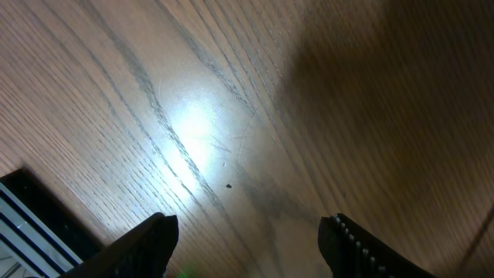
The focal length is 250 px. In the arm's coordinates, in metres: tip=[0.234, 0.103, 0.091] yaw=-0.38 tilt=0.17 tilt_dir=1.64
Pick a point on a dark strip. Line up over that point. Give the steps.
Dark strip: pixel (35, 212)
Going straight down, the gripper lands at: (257, 143)
Gap right in the picture ≈ -0.200 m
Gap up in the picture ≈ -0.071 m
Picture right, in the arm's axes = (cos(yaw), sin(yaw)) = (cos(-0.38), sin(-0.38)) = (0.929, -0.371)
Picture up, in the arm's axes = (-sin(yaw), cos(yaw)) = (0.371, 0.929)
Move = gap right · picture right + gap up · picture up = -0.200 · (0.929, -0.371) + (-0.071) · (0.371, 0.929) = (-0.212, 0.008) m
New position = tip + move = (0.234, 0.103) + (-0.212, 0.008) = (0.022, 0.111) m
Distance to move = √((-0.212)² + 0.008²) = 0.212 m
Lined up before moving (within 0.02 m)? 0.212 ≥ 0.02, so no
